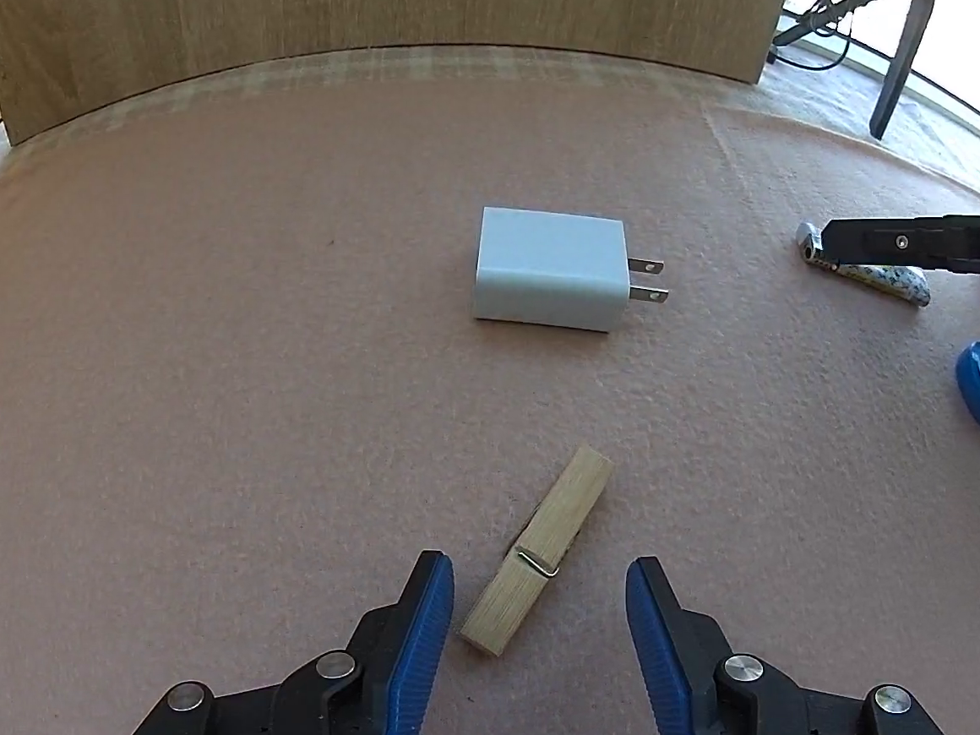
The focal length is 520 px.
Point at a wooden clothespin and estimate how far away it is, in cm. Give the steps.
Position in the image: (537, 553)
Opposite edges: (476, 648), (602, 454)
Apparent size = sqrt((602 - 476)^2 + (648 - 454)^2) = 231 px
Physical size ≈ 5.9 cm
Depth = focal length * physical size / apparent size = 520 * 5.9 / 231 = 13.3 cm
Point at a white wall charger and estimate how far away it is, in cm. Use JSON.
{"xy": [548, 269], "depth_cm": 14.9}
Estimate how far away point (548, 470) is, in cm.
14.8
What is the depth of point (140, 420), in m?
0.132
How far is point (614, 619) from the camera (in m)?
0.133
